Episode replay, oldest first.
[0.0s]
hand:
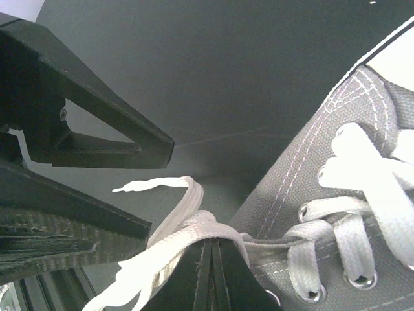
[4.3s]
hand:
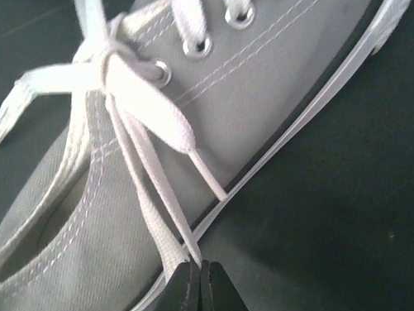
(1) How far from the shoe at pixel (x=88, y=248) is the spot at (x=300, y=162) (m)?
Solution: Straight-line distance, the spot at (x=300, y=162) to the shoe at pixel (x=88, y=248): 0.092 meters.
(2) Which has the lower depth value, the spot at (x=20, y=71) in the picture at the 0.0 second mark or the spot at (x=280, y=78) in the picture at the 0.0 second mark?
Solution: Of the spot at (x=20, y=71) in the picture at the 0.0 second mark and the spot at (x=280, y=78) in the picture at the 0.0 second mark, the camera is closer to the spot at (x=20, y=71) in the picture at the 0.0 second mark.
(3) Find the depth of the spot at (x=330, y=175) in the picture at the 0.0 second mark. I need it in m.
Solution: Relative to the camera, the spot at (x=330, y=175) in the picture at the 0.0 second mark sits at a depth of 0.083 meters.
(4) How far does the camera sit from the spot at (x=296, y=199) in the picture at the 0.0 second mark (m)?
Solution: The depth of the spot at (x=296, y=199) in the picture at the 0.0 second mark is 0.095 meters.
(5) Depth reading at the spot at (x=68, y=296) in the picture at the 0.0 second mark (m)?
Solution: From where the picture was taken, the spot at (x=68, y=296) in the picture at the 0.0 second mark is about 0.230 meters away.
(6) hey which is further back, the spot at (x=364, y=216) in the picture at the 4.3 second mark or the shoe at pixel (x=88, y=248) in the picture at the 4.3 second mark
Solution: Of the spot at (x=364, y=216) in the picture at the 4.3 second mark and the shoe at pixel (x=88, y=248) in the picture at the 4.3 second mark, the one farther from the camera is the spot at (x=364, y=216) in the picture at the 4.3 second mark.
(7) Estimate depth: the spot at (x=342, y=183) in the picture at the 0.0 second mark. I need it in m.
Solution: Looking through the camera, the spot at (x=342, y=183) in the picture at the 0.0 second mark is about 0.079 meters away.
